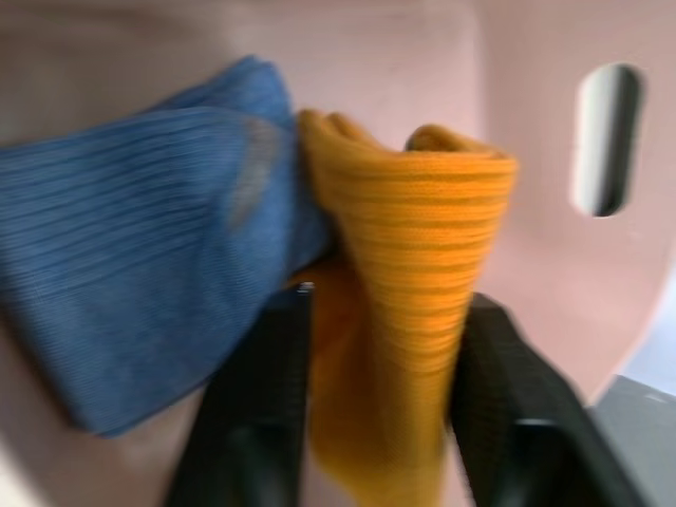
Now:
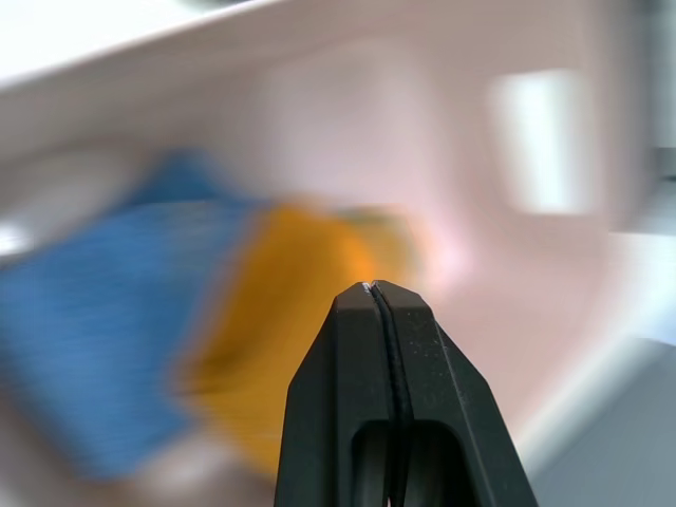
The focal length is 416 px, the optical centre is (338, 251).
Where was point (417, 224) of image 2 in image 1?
hidden
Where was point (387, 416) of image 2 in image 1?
on the gripper
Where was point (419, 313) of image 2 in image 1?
on the gripper
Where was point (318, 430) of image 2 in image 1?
on the gripper
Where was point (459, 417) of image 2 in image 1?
on the gripper
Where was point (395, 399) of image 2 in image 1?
on the gripper
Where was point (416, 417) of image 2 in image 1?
on the gripper
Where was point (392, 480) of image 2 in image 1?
on the gripper
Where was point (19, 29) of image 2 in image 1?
out of view
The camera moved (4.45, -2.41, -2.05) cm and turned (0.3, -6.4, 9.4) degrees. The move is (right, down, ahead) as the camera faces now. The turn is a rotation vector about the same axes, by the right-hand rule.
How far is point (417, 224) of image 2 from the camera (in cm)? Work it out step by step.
Match in image 1: hidden, so can't triangulate
Estimated depth: about 22.4 cm
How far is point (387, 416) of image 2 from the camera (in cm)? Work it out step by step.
Match in image 1: it moves with the camera, so can't triangulate
Estimated depth: about 5.7 cm
